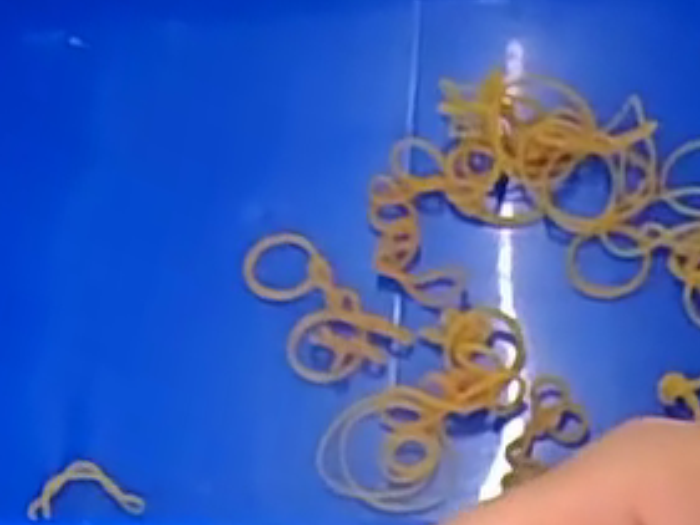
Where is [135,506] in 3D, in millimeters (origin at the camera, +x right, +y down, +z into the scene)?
(-56, 63, 365)

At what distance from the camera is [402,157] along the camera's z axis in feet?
1.371

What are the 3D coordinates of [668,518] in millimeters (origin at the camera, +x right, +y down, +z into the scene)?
(56, 45, 247)

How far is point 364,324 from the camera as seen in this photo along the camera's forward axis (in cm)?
38.7

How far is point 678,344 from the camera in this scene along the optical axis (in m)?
0.371

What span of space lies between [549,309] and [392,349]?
44 mm

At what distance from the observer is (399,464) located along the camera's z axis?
36.1 centimetres

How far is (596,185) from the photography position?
41.1 centimetres

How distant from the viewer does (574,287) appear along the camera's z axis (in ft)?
1.281

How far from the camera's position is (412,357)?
1.260 ft

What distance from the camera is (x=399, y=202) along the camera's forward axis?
412mm

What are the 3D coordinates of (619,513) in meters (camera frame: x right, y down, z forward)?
(0.048, 0.045, 0.251)

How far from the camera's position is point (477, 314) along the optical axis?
15.04 inches

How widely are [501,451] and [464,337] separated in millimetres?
33

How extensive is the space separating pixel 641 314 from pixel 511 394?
43 millimetres
